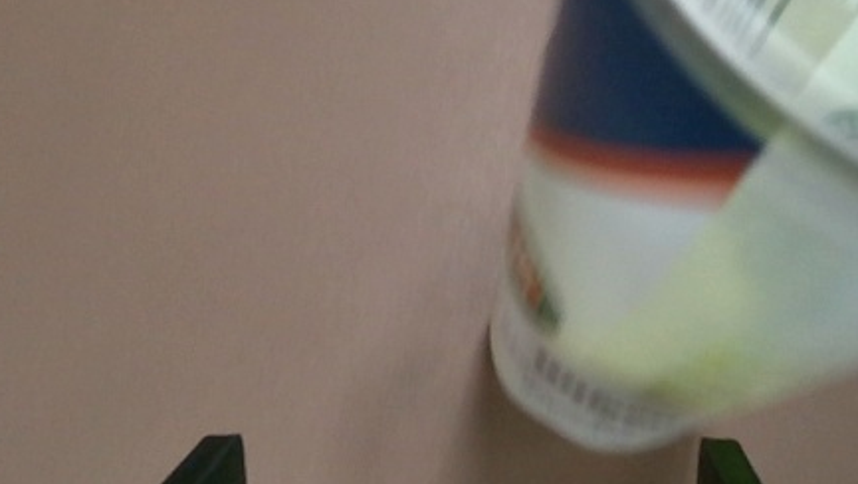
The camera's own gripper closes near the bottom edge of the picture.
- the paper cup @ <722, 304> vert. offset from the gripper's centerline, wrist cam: Up: 0.048 metres.
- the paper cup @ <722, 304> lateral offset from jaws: Right: 0.042 metres.
